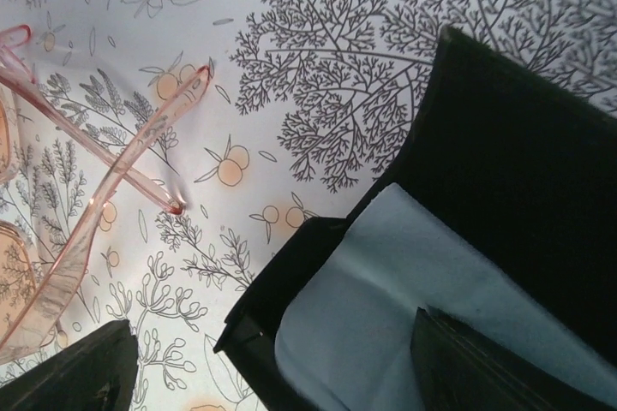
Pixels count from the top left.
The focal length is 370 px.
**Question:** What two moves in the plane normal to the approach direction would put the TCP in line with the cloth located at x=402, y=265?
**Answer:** 2.9 centimeters to the right / 2.1 centimeters up

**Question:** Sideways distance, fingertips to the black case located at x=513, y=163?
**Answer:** 3.7 centimeters to the right

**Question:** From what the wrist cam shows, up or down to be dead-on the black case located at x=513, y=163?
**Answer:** up

